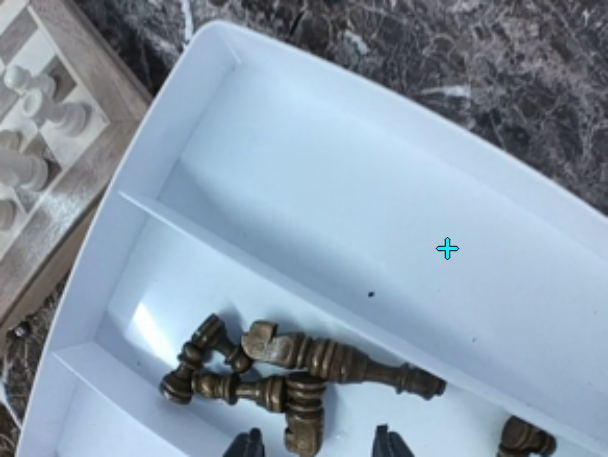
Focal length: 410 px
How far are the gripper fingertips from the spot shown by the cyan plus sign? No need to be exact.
roughly 104 millimeters
